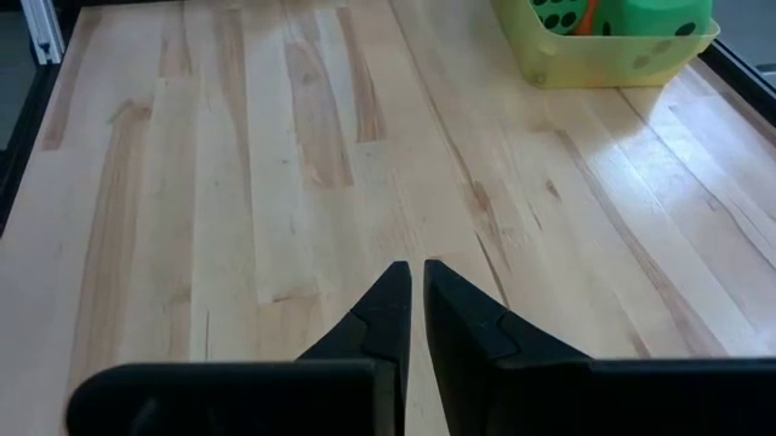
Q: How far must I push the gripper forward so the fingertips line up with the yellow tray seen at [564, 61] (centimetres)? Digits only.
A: 32.6
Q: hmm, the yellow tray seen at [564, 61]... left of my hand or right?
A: right
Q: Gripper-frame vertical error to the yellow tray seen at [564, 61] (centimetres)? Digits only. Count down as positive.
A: -6.3
